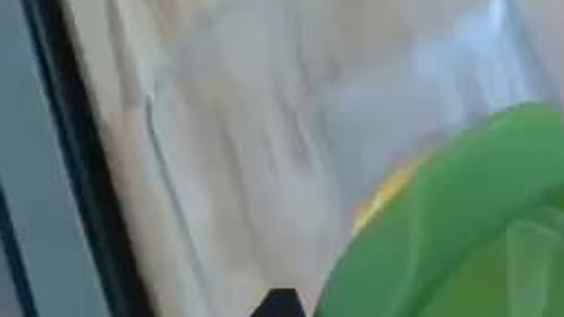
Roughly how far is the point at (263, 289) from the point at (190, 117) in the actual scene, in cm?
approximately 11.1 cm

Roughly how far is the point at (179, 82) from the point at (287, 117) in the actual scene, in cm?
approximately 8.1 cm

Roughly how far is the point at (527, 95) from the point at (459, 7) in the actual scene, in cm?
approximately 5.1 cm

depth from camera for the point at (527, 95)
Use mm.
approximately 317 mm

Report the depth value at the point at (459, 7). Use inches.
approximately 13.1 in

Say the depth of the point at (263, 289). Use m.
approximately 0.405 m

